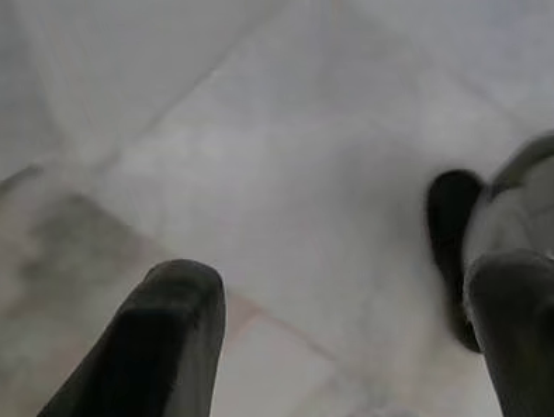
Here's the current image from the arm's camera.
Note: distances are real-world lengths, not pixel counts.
Input: Any idea how far the point at (259,158) is from the point at (346,348)?
Output: Just about 22.9 centimetres.
Input: So how far away from us is the point at (27,89) in this picture?
Output: Estimated at 64.5 centimetres.
Input: Taking depth into account, what's the distance between the point at (234,206) and the point at (272,358)?
Output: I get 17.5 centimetres.
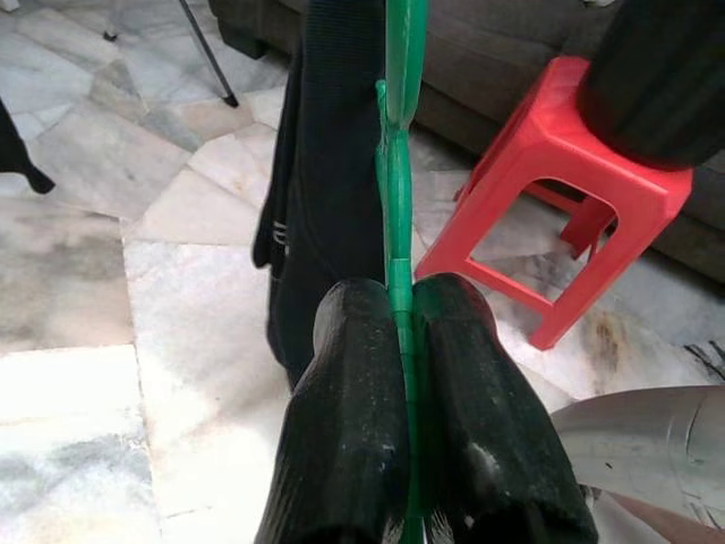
Input: Any idea how far the point at (491,376) is from the point at (2,373)?
Output: Just about 96.6 centimetres.
Input: So how far away from us is the point at (33,159) in this picture?
Output: Estimated at 101.4 centimetres.
Input: Taking depth into account, what's the distance between the point at (93,392) and the point at (554,24)?
Output: I get 109.2 centimetres.
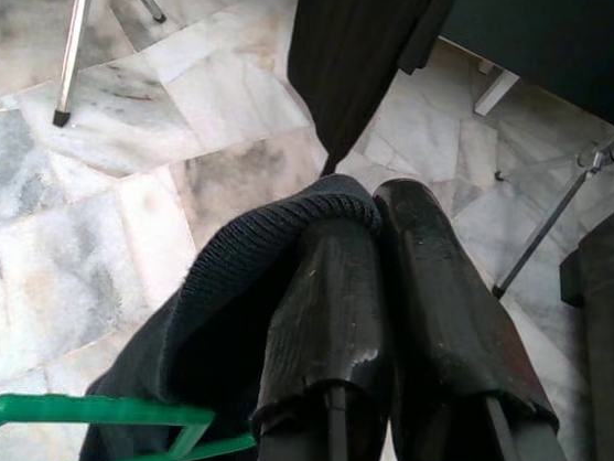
Input: Any idea how far the point at (118,127) is from the point at (73,141)?
Output: Just about 10.2 centimetres.
Input: So how far away from us is the point at (261,52) in this picture?
Output: Estimated at 130.8 centimetres.
Input: Taking depth into account, what's the distance between the point at (261,52) and the point at (228,129)?
Output: I get 33.5 centimetres.
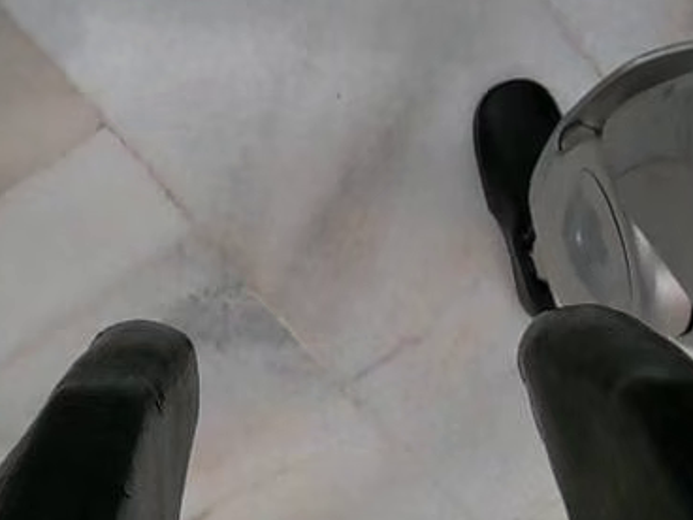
Input: Any idea how far the point at (142,304) is from the point at (230,355)?
Output: Just about 8.9 centimetres.
Input: So how far away from us is the point at (230,355) in this picture?
Output: Estimated at 66.3 centimetres.
Input: Taking depth into account, what's the distance between the point at (321,387) and the point at (422,430)?
Output: I get 9.7 centimetres.
